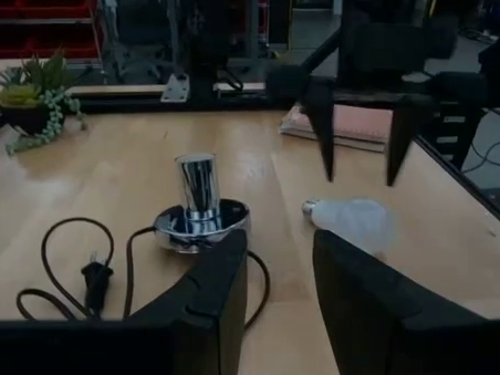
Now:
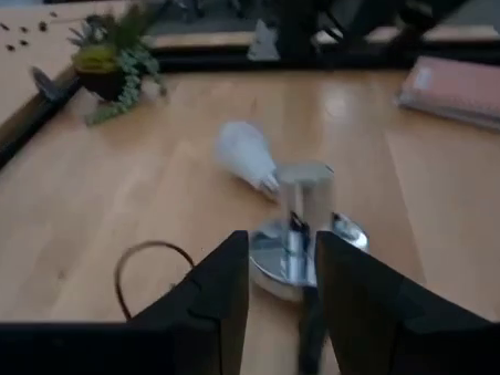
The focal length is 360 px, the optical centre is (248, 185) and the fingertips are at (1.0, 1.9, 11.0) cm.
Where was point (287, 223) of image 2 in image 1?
[186, 197]
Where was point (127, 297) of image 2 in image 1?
[53, 270]
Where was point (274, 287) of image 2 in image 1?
[179, 245]
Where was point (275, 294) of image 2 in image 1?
[178, 251]
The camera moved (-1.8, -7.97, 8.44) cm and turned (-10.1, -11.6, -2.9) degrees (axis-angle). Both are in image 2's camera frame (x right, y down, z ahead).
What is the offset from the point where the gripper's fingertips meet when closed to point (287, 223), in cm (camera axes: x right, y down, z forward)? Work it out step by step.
Match in image 1: (186, 197)
Lens distortion: small
With the camera's turn undone = (186, 197) rotated by (10.1, 11.6, 2.9) degrees = (260, 132)
Parallax in y = 132 − 223 = -91 px
Pixels from centre = 132 − 185 = -53 px
Depth = (focal length × move down − pixels from centre × move ahead) ÷ parallax = (360 × (-7.97) − (-53) × 8.44) ÷ (-91) = (-2869.2 − (-447.32)) ÷ (-91) = -2421.88 ÷ (-91) = 26.6 cm
Right of the camera = (x − centre x) × depth ÷ focal length = (287 − 248) × 26.6 ÷ 360 = 2.9 cm
Down from the camera = (y − centre y) × depth ÷ focal length = (223 − 185) × 26.6 ÷ 360 = 2.8 cm
From the fingertips = (right, down, depth) − fingertips = (2.9, 2.8, 26.6) − (1.0, 1.9, 11.0) = (1.9, 0.9, 15.6) cm
If I closed now, would that point be between the fingertips? no
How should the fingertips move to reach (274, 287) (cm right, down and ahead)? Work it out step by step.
Match in image 1: (179, 245)
Lens distortion: small
With the camera's turn undone = (179, 245) rotated by (10.1, 11.6, 2.9) degrees = (252, 179)
Parallax in y = 179 − 287 = -108 px
Pixels from centre = 179 − 185 = -6 px
Depth = (focal length × move down − pixels from centre × move ahead) ÷ parallax = (360 × (-7.97) − (-6) × 8.44) ÷ (-108) = (-2869.2 − (-50.64)) ÷ (-108) = -2818.56 ÷ (-108) = 26.1 cm
Right of the camera = (x − centre x) × depth ÷ focal length = (274 − 248) × 26.1 ÷ 360 = 1.9 cm
Down from the camera = (y − centre y) × depth ÷ focal length = (287 − 185) × 26.1 ÷ 360 = 7.4 cm
From the fingertips = (right, down, depth) − fingertips = (1.9, 7.4, 26.1) − (1.0, 1.9, 11.0) = (0.9, 5.5, 15.1) cm
If I closed now, would that point be between the fingertips? no
